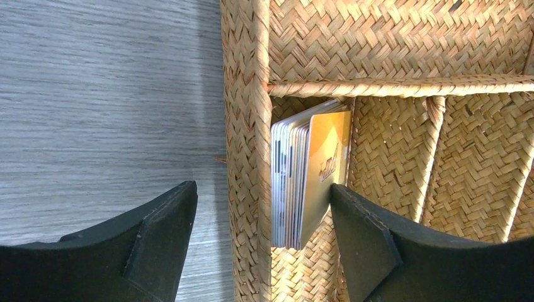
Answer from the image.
| the wicker tray near (442, 153) left/right of gripper | right |
| remaining stroke from the fingertips to the wicker tray near (442, 153) | 0.031 m |
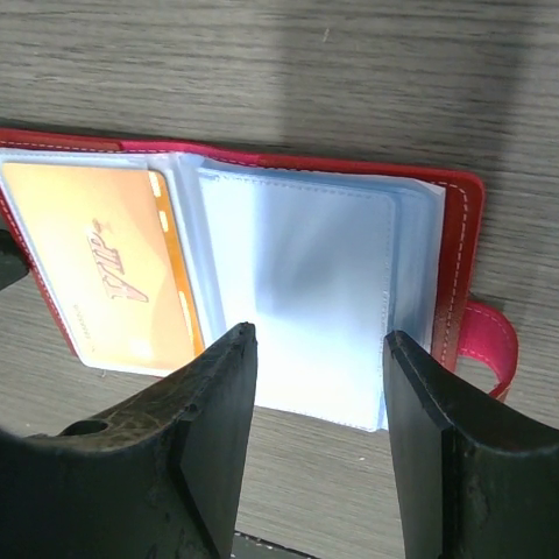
| the gold credit card near (94, 210) left/right of gripper | left |
| remaining stroke from the fingertips to the gold credit card near (94, 210) | 0.033 m |
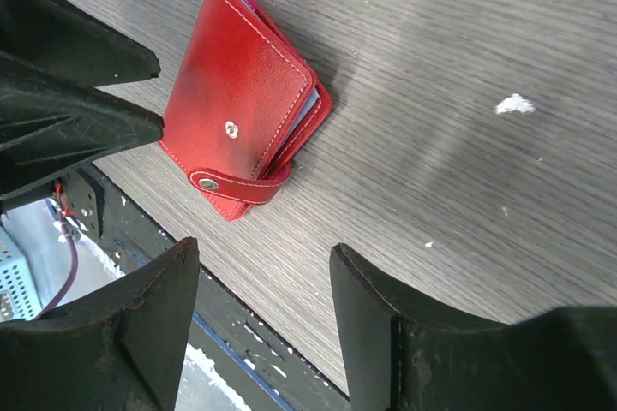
| remaining stroke from the fingertips to the card holder near (249, 103) | 0.063 m |
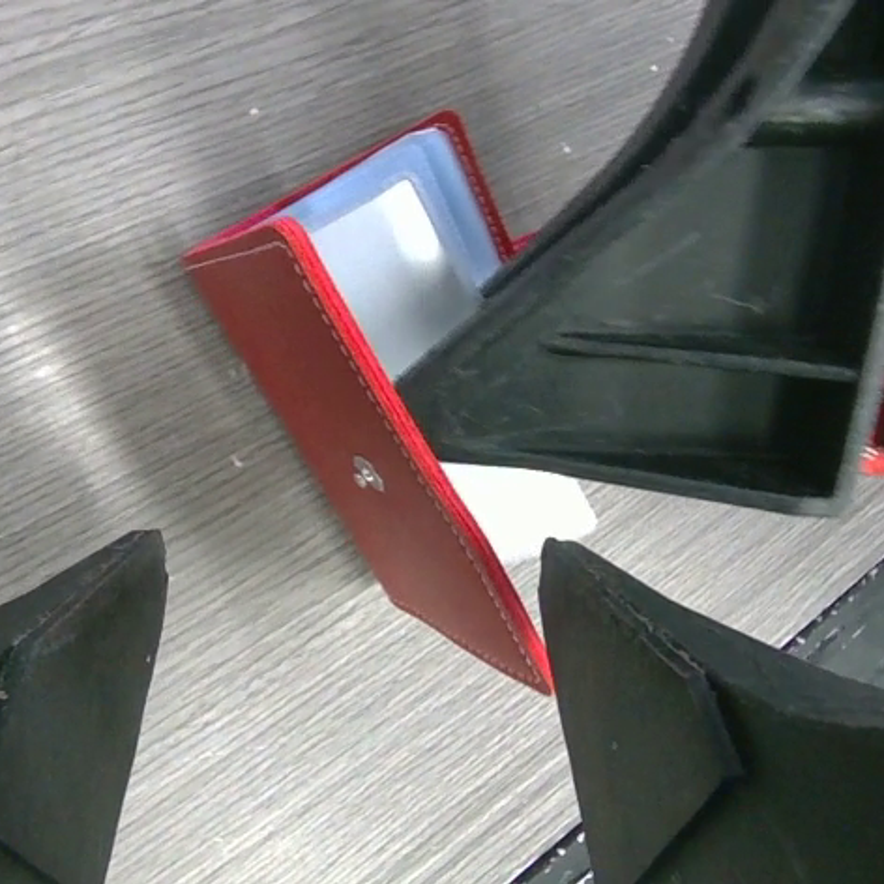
| remaining stroke from the fingertips to the card holder near (255, 270) | 0.040 m |
